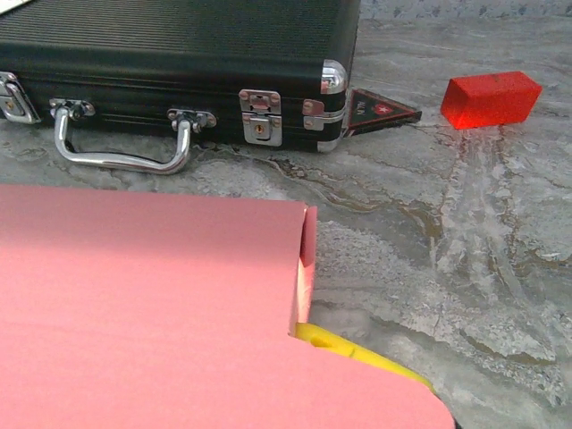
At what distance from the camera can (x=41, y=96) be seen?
0.839 feet

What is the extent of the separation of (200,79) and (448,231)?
0.589ft

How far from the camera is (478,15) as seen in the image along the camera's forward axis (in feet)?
1.55

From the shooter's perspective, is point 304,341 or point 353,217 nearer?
point 304,341

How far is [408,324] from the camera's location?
0.17 m

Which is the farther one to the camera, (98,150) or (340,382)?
(98,150)

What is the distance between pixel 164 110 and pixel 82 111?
0.212 ft

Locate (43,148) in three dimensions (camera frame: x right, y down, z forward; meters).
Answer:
(-0.191, -0.052, 0.270)

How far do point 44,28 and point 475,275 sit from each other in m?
0.35

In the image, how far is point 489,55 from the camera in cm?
36.4

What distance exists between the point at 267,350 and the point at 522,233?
0.19 metres

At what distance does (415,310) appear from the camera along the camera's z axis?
17.1 centimetres

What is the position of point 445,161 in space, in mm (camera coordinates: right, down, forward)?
(113, -38, 248)

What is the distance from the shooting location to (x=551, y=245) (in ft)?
0.64

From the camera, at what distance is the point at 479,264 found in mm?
188

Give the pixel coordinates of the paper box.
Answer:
(152, 295)

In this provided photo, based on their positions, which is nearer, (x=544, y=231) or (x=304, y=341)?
(x=304, y=341)

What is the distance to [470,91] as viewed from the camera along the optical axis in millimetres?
256
